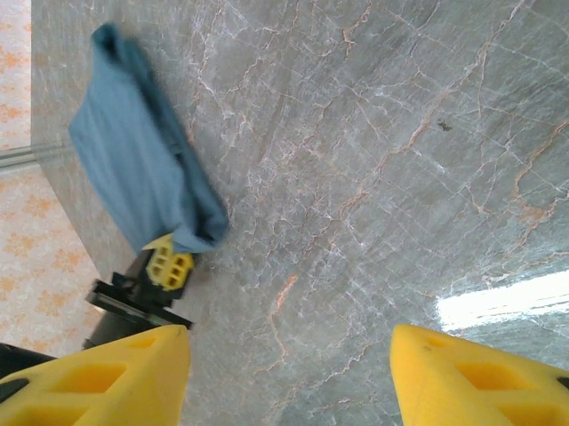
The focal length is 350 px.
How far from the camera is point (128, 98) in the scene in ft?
1.165

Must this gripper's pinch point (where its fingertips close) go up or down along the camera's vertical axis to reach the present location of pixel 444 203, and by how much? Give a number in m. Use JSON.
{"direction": "up", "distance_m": 0.039}

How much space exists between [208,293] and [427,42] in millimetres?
357

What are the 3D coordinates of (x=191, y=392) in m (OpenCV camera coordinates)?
(-0.168, 0.318, 0.600)

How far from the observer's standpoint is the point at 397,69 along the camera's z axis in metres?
0.188

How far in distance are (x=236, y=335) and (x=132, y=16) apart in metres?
0.361

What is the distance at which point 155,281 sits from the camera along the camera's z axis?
1.146 feet

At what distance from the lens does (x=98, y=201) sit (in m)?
0.585

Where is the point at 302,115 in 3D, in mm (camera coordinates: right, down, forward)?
(10, -66, 241)

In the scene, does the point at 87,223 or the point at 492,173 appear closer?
the point at 492,173

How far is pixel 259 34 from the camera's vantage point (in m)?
0.242

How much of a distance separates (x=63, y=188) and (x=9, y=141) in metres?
0.177

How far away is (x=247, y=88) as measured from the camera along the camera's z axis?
0.876ft

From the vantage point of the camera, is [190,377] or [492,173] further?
[190,377]

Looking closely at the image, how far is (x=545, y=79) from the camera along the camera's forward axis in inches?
5.87

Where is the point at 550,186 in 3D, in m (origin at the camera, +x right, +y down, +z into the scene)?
(0.123, -0.011, 0.161)

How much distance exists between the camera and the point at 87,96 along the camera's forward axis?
1.397 feet

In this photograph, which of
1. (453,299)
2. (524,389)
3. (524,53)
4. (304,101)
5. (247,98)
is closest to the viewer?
(524,389)

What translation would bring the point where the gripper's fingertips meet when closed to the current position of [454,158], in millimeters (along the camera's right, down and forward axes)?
(89, -63, 91)

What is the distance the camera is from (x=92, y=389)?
72mm

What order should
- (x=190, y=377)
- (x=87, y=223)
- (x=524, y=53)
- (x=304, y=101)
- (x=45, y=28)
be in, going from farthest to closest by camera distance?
(x=87, y=223), (x=190, y=377), (x=45, y=28), (x=304, y=101), (x=524, y=53)

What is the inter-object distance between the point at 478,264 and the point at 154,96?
0.320 meters

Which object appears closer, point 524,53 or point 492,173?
point 524,53

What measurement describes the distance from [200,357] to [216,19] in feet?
1.477

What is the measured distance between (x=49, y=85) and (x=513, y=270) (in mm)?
665

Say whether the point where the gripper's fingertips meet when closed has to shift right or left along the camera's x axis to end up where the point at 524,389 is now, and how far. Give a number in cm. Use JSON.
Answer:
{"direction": "right", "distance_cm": 4.2}

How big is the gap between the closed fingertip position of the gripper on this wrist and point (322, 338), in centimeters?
23.4
